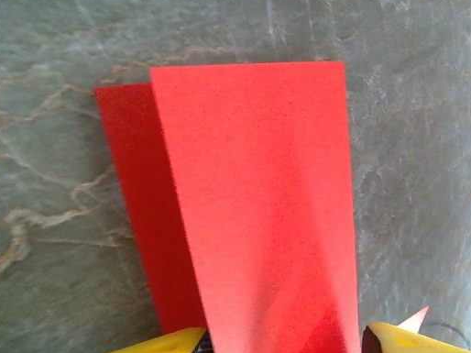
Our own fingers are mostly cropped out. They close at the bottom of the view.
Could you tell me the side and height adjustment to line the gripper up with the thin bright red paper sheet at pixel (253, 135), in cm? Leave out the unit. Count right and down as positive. (-0.8, -5.1)
